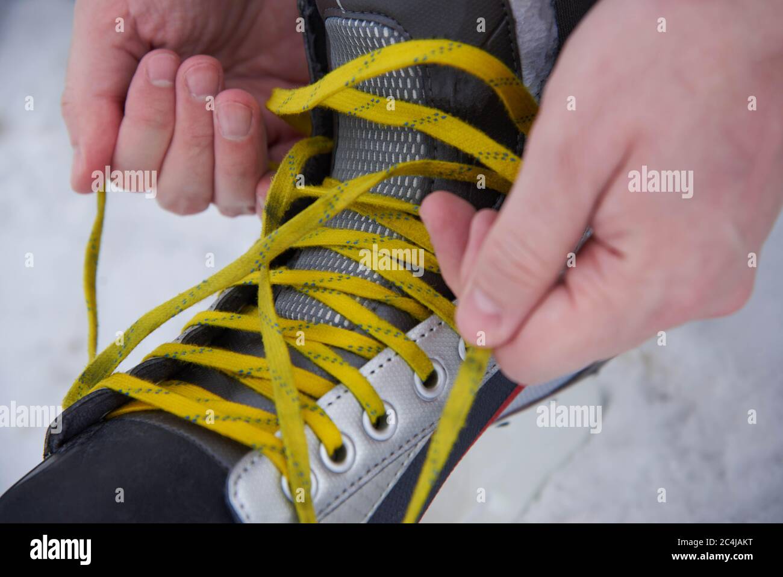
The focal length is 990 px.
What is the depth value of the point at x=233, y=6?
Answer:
About 594 mm.
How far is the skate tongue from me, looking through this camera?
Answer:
480 mm, roughly.
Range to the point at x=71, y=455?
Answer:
Its depth is about 409 mm.
